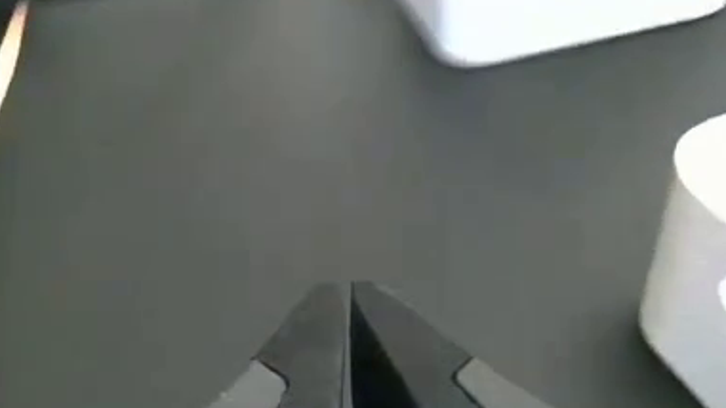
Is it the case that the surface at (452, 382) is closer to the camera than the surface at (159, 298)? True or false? True.
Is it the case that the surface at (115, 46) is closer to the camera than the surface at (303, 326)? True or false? False.
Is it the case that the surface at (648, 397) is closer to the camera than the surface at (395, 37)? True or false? True.
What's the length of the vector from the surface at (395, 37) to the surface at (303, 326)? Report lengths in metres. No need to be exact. 0.34
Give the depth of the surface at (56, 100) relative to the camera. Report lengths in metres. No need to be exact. 0.37
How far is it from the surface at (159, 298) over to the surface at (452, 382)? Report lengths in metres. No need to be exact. 0.22
